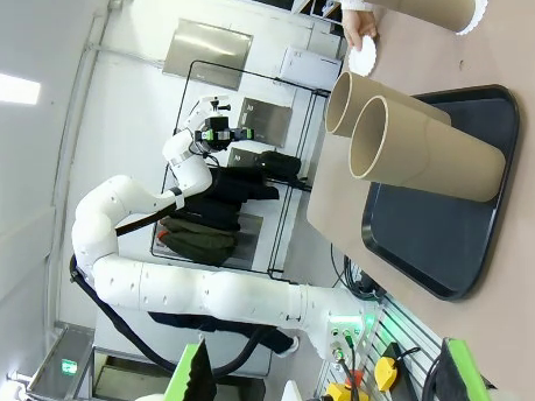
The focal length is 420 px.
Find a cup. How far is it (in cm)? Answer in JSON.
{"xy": [401, 148], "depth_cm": 38.3}
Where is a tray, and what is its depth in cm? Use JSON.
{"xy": [435, 237], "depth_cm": 54.9}
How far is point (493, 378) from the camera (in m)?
0.390
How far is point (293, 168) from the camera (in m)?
4.150
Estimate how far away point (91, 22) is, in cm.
353.4
